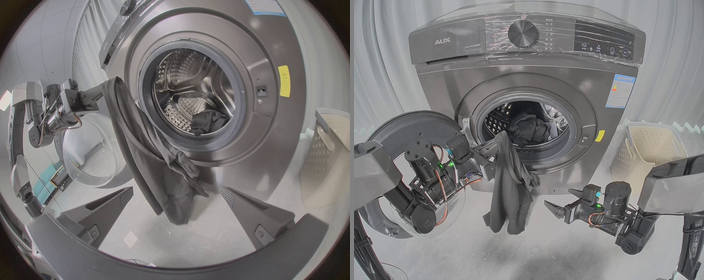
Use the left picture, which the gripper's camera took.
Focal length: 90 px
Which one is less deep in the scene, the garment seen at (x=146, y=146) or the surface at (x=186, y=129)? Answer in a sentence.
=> Comparing how far the garment seen at (x=146, y=146) and the surface at (x=186, y=129) are from the camera, the nearer is the garment seen at (x=146, y=146).
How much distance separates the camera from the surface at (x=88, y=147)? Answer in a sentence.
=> The surface at (x=88, y=147) lies at roughly 30 centimetres from the camera.
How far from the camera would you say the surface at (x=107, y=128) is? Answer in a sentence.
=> The depth of the surface at (x=107, y=128) is 31 centimetres.
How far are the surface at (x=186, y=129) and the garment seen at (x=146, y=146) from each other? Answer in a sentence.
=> A string stretched from the surface at (x=186, y=129) to the garment seen at (x=146, y=146) would measure 29 centimetres.
